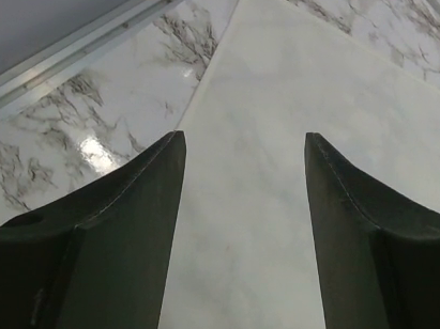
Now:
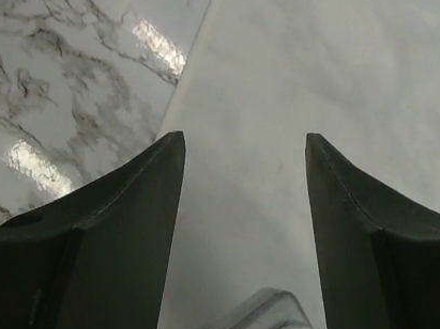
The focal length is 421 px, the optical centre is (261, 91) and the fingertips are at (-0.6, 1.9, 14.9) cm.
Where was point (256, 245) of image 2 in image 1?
[205, 314]
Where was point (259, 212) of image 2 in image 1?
[209, 284]
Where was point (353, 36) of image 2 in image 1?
[286, 146]
